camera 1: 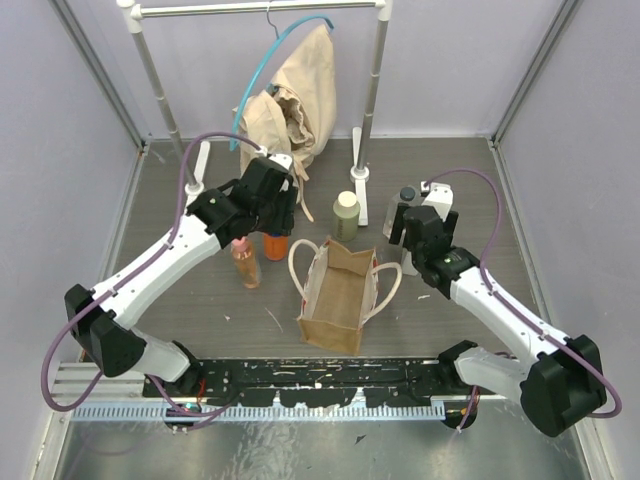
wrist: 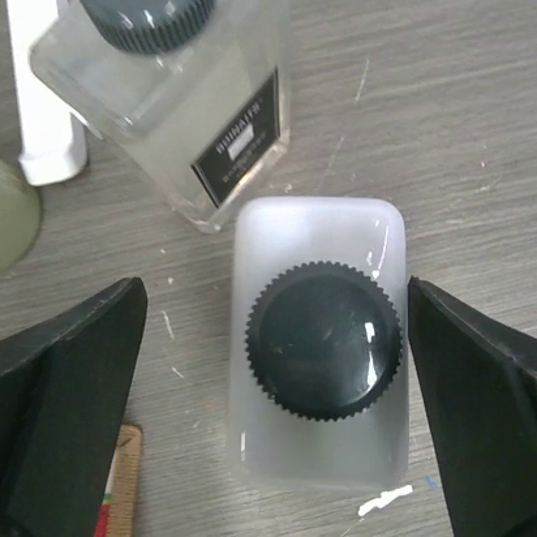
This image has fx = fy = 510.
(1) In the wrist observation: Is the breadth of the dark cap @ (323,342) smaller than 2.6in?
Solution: yes
